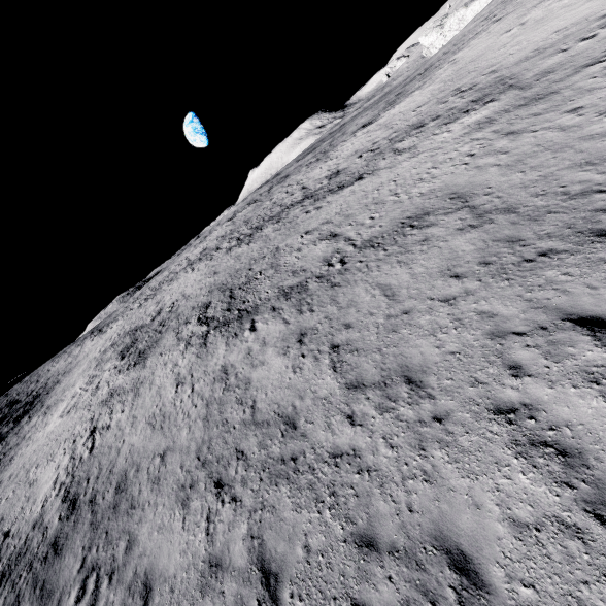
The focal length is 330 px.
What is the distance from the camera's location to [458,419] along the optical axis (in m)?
7.48

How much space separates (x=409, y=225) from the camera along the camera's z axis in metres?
15.3

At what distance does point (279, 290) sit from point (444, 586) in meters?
14.8

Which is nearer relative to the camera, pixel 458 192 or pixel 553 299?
pixel 553 299

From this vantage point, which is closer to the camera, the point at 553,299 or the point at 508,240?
the point at 553,299

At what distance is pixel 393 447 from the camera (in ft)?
25.7

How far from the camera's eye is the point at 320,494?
801cm

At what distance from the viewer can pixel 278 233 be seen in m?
28.4

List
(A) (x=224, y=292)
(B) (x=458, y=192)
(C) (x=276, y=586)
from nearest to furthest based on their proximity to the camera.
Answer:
(C) (x=276, y=586)
(B) (x=458, y=192)
(A) (x=224, y=292)

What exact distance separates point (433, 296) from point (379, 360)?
2.86m

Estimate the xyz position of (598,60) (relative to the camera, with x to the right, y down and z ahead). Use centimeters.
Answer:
(1331, -1093, 1528)

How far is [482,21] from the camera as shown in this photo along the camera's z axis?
38.0 meters

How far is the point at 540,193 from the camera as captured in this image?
1153cm

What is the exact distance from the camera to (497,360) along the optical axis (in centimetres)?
801

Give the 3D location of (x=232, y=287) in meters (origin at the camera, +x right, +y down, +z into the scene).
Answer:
(-5.32, -1.19, 24.82)

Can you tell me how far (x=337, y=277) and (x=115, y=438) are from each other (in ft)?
46.0

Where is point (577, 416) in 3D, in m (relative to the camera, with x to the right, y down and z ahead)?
(5.23, 2.17, 6.26)

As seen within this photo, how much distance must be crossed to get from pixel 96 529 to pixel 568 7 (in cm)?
3795

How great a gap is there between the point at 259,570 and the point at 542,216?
12.8 metres

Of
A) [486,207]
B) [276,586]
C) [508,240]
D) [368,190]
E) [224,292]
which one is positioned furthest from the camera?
[224,292]

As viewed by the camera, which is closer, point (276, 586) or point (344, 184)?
point (276, 586)

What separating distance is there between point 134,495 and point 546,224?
17046 mm

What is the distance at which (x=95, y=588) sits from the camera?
9.78m
